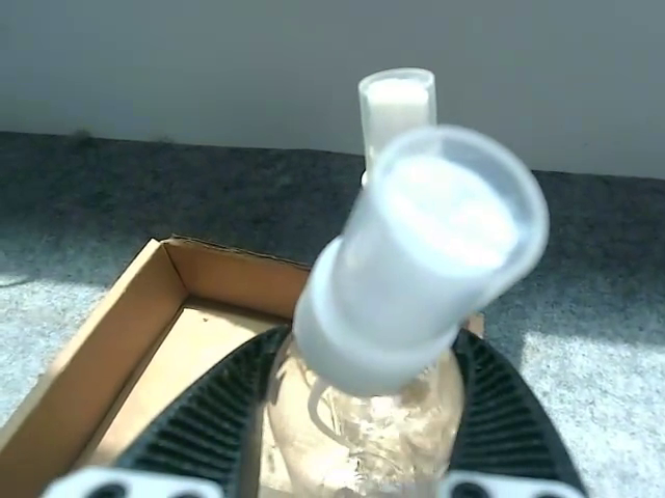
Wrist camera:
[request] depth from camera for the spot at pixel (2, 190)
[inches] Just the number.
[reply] 12
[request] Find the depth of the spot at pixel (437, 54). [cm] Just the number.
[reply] 27
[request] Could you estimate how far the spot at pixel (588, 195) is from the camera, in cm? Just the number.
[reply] 30
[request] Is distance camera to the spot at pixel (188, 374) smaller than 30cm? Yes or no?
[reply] yes
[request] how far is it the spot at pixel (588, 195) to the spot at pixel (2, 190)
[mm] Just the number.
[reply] 376
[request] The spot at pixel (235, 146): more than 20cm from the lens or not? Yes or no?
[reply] yes
